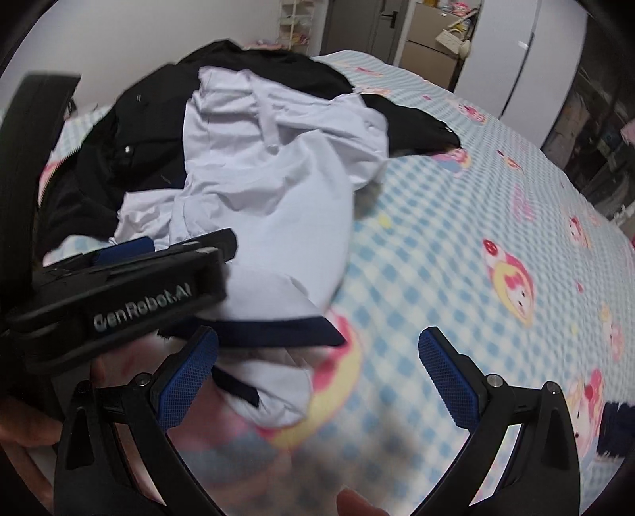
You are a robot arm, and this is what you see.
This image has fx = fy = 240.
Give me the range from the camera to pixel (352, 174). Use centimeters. 23.2 centimeters or so.
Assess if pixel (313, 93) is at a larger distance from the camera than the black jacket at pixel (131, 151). Yep.
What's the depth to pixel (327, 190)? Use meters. Roughly 0.211 meters.
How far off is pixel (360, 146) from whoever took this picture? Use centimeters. It's 22.7 centimeters away.
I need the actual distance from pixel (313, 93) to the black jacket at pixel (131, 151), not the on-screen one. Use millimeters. Looks like 239 millimeters.
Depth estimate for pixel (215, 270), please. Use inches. It's 3.7 inches away.
